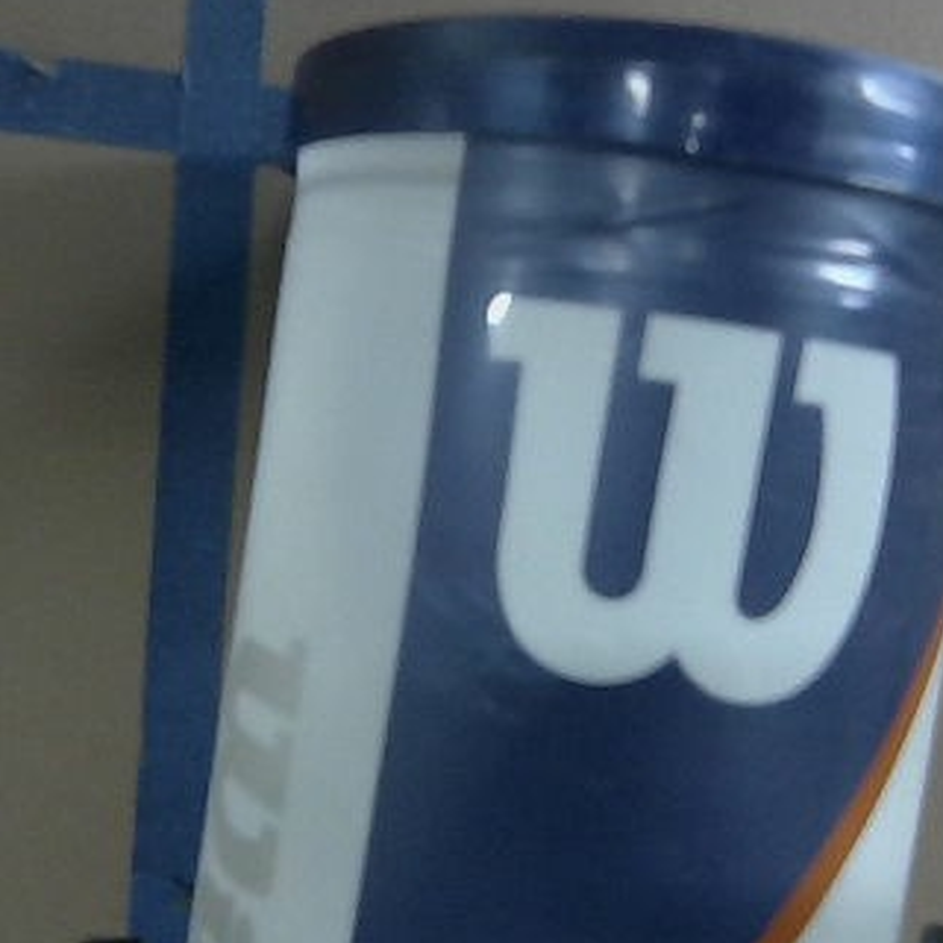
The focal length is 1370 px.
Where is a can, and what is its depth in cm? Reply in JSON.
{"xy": [638, 309], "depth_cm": 10.7}
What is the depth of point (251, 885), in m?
0.12
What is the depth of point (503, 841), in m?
0.11
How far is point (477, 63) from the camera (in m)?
0.11
